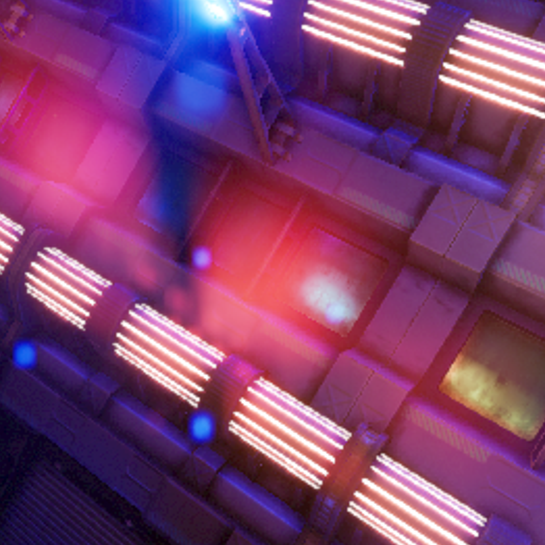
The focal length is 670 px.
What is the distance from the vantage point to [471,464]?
730 cm

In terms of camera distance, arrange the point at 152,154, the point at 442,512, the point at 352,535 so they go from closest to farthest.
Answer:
the point at 442,512 < the point at 352,535 < the point at 152,154

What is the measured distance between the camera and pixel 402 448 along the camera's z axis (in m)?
7.52

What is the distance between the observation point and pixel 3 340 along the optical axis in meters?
9.28

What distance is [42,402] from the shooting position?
29.0ft

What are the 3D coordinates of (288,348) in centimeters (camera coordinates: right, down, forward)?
(15, 96, 812)

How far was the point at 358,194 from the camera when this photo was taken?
836 cm

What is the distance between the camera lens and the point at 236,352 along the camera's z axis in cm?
828

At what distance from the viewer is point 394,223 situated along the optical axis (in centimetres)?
816

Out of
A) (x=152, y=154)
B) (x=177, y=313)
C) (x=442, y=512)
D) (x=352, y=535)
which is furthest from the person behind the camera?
(x=152, y=154)

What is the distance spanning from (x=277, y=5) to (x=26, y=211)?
443cm

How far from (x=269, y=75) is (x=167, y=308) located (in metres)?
3.15

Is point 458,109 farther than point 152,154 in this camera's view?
No

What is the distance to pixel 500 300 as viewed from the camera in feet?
26.6

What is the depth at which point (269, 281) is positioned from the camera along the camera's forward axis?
8.88 m

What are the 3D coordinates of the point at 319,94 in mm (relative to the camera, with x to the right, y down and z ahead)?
(559, -2290, 9138)

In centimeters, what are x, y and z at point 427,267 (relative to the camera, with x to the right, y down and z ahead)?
(179, -1, 820)

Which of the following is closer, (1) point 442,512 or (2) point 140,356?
(1) point 442,512

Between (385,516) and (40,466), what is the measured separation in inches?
203

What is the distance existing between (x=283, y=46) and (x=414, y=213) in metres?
2.87

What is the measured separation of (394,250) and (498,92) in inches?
82.5

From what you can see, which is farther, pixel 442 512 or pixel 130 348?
pixel 130 348

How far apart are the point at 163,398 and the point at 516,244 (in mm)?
4758
